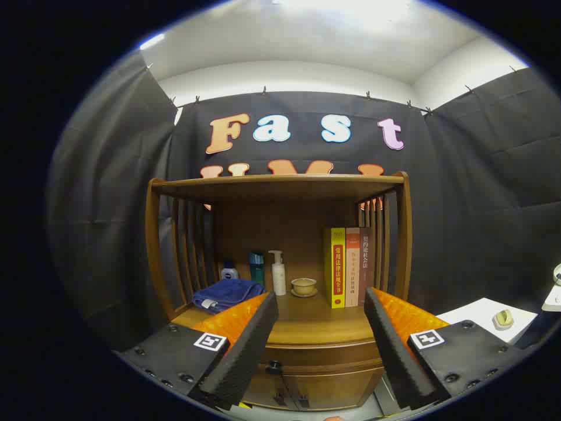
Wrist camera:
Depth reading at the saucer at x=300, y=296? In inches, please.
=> roughly 23.4 inches
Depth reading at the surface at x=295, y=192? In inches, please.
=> roughly 18.9 inches
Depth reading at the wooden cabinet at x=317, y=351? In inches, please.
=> roughly 11.3 inches
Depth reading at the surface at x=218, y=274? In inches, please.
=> roughly 27.8 inches
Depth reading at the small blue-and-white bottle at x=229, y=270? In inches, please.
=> roughly 26.5 inches
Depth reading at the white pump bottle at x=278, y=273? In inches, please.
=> roughly 25.6 inches
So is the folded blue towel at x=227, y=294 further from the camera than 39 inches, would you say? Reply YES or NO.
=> NO
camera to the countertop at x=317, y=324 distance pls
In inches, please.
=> roughly 15.7 inches
